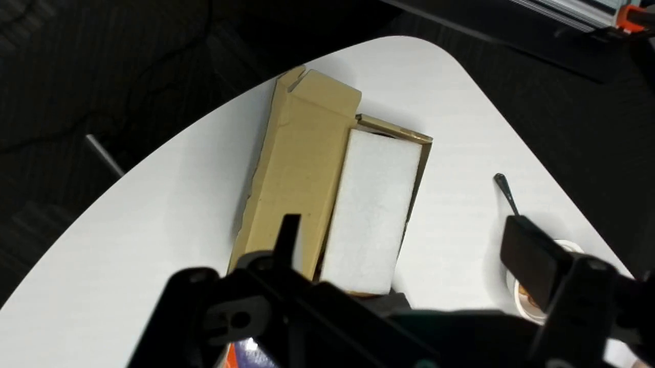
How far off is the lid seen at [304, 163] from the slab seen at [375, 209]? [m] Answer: approx 0.127m
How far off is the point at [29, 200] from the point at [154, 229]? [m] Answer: approx 0.926m
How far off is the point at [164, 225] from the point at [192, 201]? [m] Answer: approx 0.053m
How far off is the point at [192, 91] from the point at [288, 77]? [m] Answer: approx 0.891m
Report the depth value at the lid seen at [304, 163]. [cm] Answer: Estimated at 49.4cm.
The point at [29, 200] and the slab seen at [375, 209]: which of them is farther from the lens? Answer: The more distant is the point at [29, 200].
